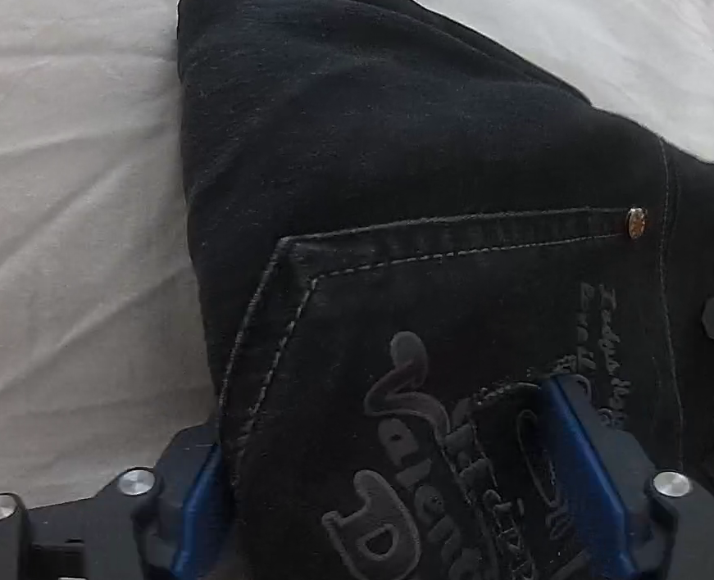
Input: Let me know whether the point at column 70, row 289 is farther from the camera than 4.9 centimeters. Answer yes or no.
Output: yes
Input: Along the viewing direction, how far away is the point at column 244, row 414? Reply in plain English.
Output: That's 8.6 centimeters.
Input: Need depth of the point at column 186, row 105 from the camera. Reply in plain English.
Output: 11.6 centimeters.
